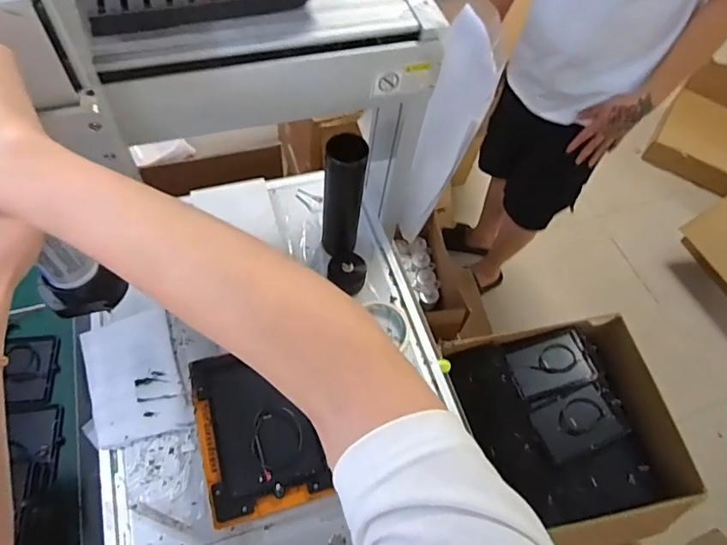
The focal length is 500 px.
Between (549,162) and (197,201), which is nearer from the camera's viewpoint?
(197,201)

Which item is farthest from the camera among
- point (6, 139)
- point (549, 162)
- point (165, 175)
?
point (549, 162)

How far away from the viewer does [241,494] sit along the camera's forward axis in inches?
22.05

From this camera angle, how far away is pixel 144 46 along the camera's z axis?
0.475 metres

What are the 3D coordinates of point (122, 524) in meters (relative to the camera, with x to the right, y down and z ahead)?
(-0.289, 0.301, 0.588)

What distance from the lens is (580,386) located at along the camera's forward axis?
108.0cm

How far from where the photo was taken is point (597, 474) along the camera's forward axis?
3.348 ft

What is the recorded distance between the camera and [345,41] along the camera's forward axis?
534 mm

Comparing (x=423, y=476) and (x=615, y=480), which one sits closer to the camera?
(x=423, y=476)

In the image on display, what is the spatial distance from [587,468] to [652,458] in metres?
0.160

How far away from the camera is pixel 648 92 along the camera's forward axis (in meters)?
1.098

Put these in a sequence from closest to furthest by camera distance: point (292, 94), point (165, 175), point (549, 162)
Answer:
point (292, 94) < point (165, 175) < point (549, 162)

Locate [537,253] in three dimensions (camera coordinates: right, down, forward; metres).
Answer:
(0.818, -0.091, 2.381)

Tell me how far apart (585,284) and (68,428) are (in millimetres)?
2060

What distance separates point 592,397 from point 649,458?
17.7 centimetres

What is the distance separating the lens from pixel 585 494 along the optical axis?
39.61 inches

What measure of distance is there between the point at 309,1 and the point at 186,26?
13.2 centimetres

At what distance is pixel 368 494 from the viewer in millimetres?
224

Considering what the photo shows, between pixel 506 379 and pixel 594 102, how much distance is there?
0.662 m

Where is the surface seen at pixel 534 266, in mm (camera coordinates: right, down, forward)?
(806, -26, 2380)

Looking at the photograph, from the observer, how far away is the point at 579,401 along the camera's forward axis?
106.7cm

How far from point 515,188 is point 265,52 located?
114.2 centimetres

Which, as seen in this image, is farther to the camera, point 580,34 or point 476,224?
point 476,224
